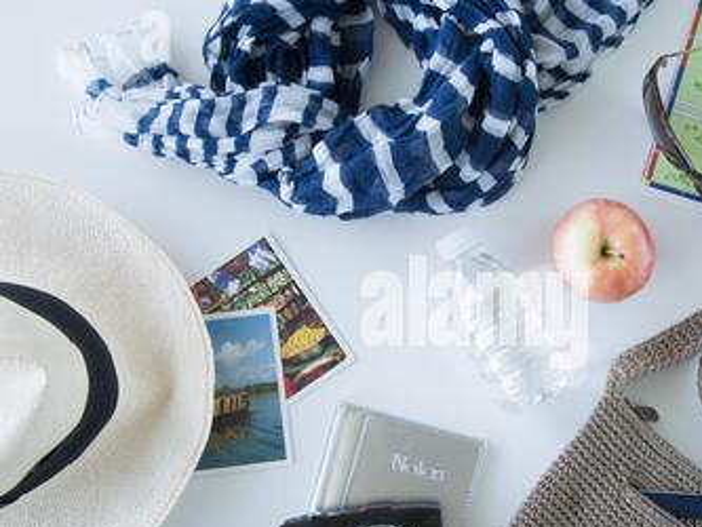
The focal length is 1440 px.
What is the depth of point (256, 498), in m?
1.005
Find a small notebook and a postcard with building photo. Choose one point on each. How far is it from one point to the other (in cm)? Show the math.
Small notebook: pixel (397, 479), depth: about 100.3 cm
Postcard with building photo: pixel (247, 393), depth: about 100.5 cm
Gap across the image: about 12.1 cm
Depth gap = 100.5 - 100.3 = 0.2 cm
Total distance = sqrt(gap across the image^2 + depth gap^2) = sqrt(12.1^2 + 0.2^2) = 12.1 cm
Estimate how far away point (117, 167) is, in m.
1.013
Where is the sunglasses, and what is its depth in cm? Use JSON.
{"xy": [688, 165], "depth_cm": 100.4}
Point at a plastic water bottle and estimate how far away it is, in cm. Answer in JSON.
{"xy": [504, 325], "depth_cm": 103.5}
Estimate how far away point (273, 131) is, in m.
0.987
